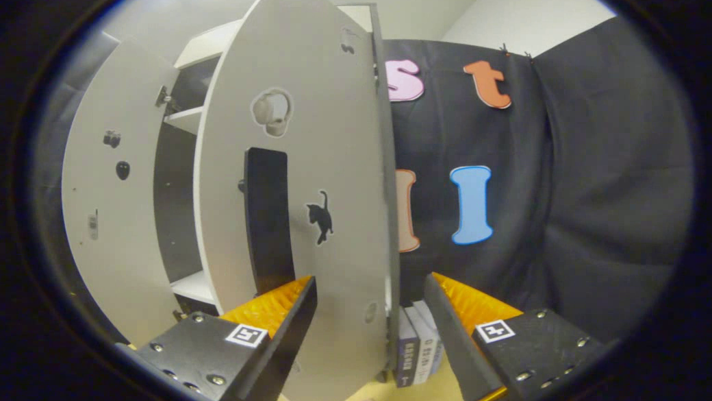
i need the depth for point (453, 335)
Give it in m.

0.080

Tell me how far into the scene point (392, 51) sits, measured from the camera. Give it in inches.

28.2

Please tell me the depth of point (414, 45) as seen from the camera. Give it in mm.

709

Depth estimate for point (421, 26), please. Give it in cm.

143.9

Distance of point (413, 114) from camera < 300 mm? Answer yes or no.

no

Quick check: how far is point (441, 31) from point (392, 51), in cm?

161.0

